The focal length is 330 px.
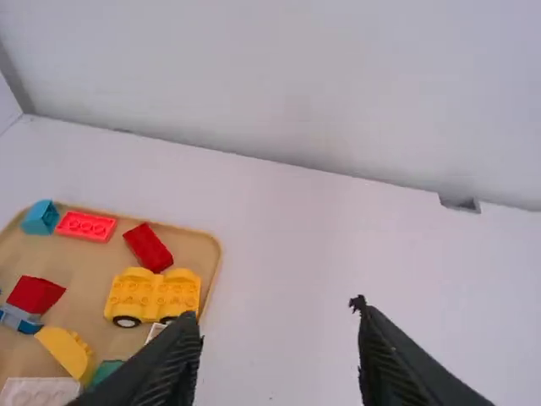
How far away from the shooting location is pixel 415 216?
513 mm

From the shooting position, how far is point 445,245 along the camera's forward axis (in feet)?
1.577

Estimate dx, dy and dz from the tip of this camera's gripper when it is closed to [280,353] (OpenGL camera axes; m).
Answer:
(0.002, -0.124, -0.260)

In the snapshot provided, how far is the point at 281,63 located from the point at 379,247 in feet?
0.955

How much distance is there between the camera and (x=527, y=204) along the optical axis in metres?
0.571

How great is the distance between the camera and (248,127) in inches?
21.41

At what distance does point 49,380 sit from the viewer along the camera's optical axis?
0.982 feet

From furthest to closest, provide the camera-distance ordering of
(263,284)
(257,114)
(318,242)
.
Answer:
1. (257,114)
2. (318,242)
3. (263,284)

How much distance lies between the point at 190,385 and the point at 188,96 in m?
0.499

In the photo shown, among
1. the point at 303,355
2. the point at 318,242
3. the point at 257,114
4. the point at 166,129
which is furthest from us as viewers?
the point at 166,129

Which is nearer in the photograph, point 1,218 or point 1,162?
point 1,218

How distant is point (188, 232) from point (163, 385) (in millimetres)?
377

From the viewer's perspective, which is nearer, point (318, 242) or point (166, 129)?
point (318, 242)

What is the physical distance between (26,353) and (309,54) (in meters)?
0.472

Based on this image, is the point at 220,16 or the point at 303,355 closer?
the point at 303,355

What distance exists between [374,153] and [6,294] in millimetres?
527

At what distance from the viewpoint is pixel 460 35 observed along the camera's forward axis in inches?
15.74

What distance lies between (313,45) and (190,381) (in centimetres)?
44.0

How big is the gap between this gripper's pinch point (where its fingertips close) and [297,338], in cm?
29.6

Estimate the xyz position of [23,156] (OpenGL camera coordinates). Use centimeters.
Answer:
(-38.7, 7.6, -49.6)

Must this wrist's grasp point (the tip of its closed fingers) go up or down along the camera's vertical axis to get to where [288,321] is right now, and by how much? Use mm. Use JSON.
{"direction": "down", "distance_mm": 98}

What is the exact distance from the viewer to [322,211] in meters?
0.497

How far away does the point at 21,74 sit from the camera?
0.533 meters

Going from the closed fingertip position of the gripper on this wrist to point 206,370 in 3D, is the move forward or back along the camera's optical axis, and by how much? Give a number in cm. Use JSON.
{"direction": "forward", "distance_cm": 24.0}

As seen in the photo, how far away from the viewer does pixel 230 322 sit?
0.370 m

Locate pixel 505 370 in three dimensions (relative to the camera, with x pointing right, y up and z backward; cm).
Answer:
(25.7, -18.7, -37.0)

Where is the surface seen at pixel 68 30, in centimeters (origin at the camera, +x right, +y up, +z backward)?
(-29.9, 25.1, -46.6)
